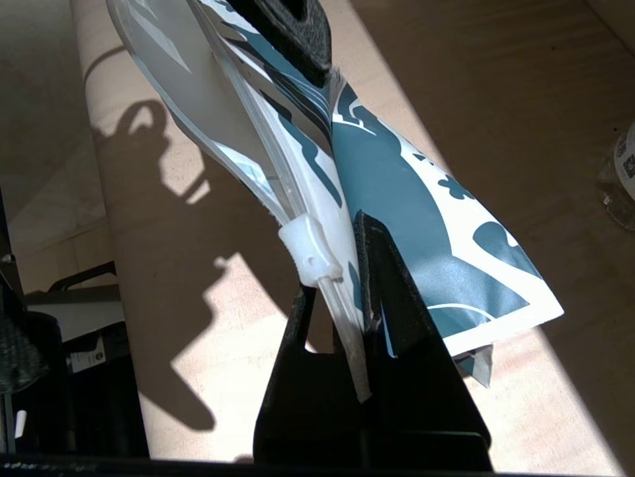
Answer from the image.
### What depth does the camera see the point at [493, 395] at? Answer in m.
0.205

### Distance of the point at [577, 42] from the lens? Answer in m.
0.287

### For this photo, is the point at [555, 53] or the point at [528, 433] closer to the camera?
point at [528, 433]

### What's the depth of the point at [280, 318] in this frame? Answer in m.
0.224

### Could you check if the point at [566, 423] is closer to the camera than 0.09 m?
Nope.

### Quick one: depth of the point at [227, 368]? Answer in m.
0.215

